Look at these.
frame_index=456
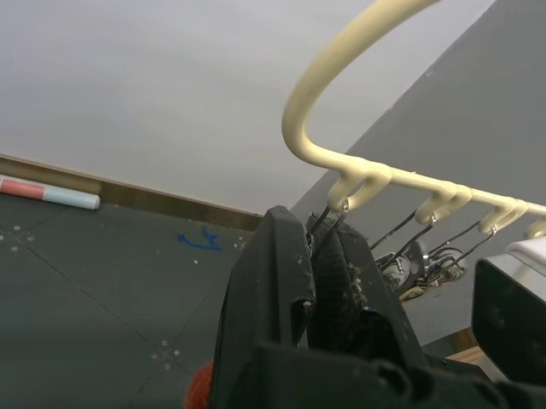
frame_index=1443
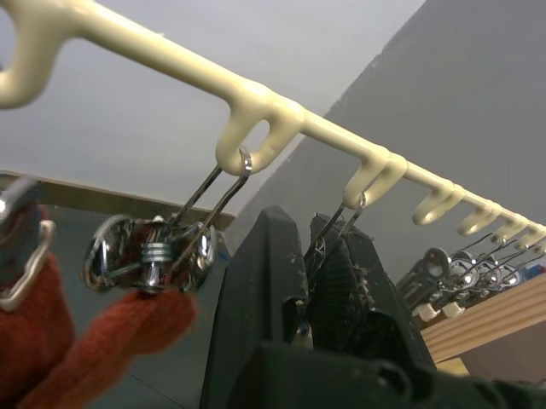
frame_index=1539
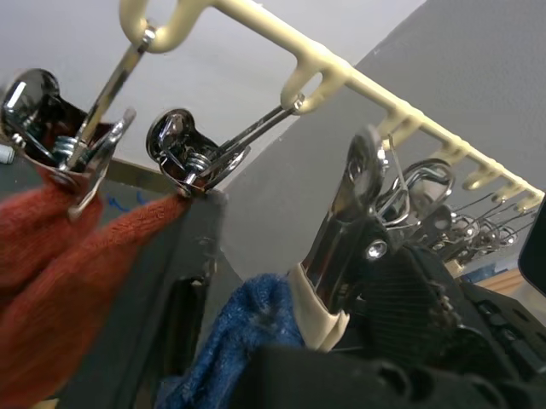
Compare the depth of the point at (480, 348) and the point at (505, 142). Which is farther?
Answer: point at (505, 142)
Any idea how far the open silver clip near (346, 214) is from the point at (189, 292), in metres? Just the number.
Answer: 0.042
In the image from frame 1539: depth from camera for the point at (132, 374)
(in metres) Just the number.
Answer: 0.074
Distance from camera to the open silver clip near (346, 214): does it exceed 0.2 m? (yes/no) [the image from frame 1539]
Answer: No
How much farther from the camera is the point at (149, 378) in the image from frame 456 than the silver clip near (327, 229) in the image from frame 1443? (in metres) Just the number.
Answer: 0.598
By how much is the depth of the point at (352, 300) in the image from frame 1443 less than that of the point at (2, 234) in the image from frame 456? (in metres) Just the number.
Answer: 0.655
